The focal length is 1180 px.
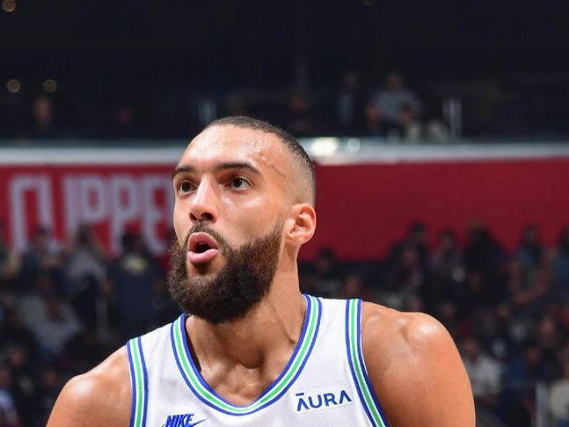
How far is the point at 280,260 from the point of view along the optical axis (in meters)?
2.94

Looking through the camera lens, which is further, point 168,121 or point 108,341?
point 168,121

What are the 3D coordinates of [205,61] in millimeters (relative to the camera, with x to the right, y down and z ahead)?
(-1208, -2322, 18028)

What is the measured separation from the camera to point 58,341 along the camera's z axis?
12.1 metres

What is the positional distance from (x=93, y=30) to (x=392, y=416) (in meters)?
15.8

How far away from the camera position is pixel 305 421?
275cm

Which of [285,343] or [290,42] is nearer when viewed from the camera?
[285,343]

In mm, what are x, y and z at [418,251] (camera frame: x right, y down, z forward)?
(1490, 421, 13202)

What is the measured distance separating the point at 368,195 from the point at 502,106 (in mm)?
2499

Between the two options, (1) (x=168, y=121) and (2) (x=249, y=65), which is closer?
(1) (x=168, y=121)

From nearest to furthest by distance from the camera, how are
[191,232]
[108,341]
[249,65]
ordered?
[191,232], [108,341], [249,65]

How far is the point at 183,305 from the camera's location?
2800 mm

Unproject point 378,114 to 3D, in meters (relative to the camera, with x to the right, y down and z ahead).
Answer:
(1.14, -1.19, 14.35)

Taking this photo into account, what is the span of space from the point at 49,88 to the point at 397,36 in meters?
5.81

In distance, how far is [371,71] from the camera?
17.8 m

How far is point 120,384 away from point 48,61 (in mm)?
15499

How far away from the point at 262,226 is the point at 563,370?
9332 millimetres

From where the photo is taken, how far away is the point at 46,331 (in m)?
12.1

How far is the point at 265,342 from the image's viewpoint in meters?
2.94

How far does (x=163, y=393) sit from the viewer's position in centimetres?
282

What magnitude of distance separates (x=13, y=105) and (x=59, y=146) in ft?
3.85

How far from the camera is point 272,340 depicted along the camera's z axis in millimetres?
2938

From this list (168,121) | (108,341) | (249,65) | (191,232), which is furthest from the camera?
(249,65)
